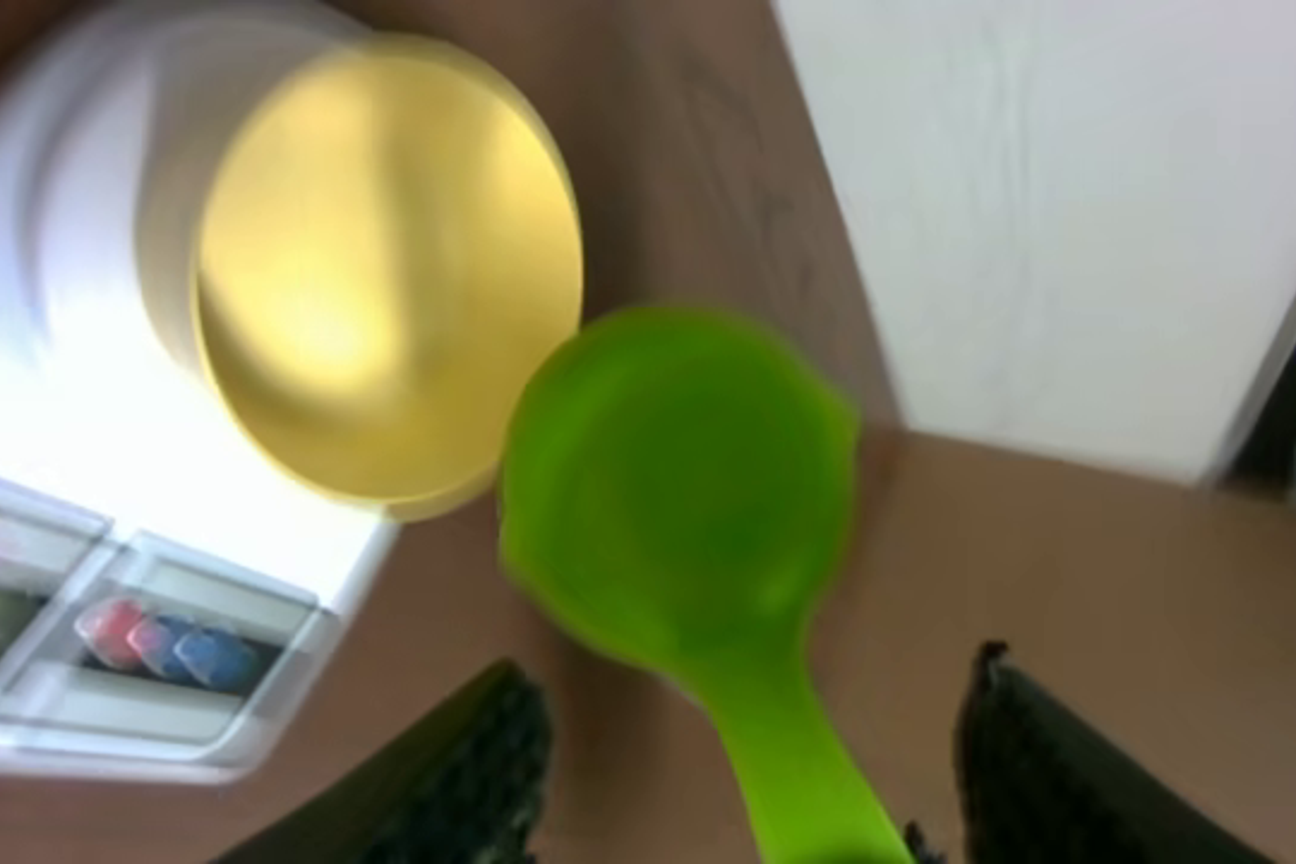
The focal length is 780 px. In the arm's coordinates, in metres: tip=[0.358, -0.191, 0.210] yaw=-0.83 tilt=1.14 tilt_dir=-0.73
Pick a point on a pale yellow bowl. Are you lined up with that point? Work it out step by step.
Pale yellow bowl: at (390, 277)
Spot straight below the gripper: left of the image
Error right in the image ≈ 0.101 m
Error up in the image ≈ 0.023 m
Image right, in the arm's axes = (cos(yaw), sin(yaw)) = (cos(-0.83), sin(-0.83)) = (0.675, -0.738)
Image up, in the arm's axes = (-sin(yaw), cos(yaw)) = (0.738, 0.675)
Move = error right × image right + error up × image up = 0.101 × (0.675, -0.738) + 0.023 × (0.738, 0.675) = (0.085, -0.059) m
Target = tip + move = (0.358, -0.191) + (0.085, -0.059) = (0.443, -0.250) m
Length of the move = √(0.085² + (-0.059)²) = 0.103 m
Lined up (within 0.02 m)? 0.103 ≥ 0.02, so no
